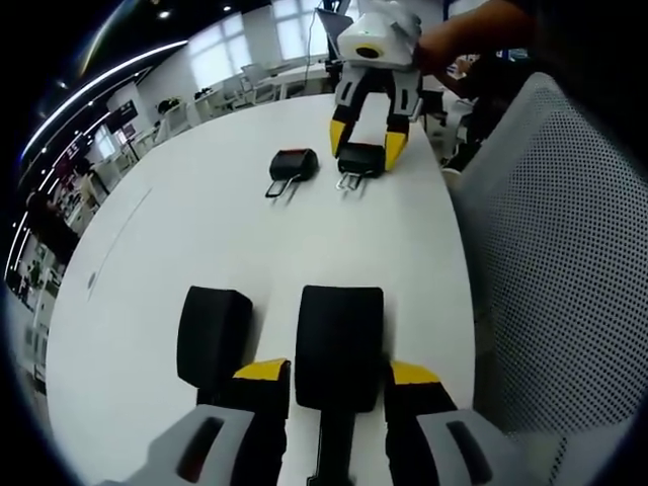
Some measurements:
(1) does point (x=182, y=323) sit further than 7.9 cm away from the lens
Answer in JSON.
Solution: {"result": true}
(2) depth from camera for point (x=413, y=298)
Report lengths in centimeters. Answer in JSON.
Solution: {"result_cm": 14.9}
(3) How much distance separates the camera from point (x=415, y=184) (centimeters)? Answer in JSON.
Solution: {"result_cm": 21.7}
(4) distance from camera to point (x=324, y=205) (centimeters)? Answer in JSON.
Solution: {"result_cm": 21.1}
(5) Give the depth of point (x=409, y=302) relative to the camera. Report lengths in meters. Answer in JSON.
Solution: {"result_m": 0.148}
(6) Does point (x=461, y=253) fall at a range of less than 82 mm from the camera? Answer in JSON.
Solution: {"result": false}
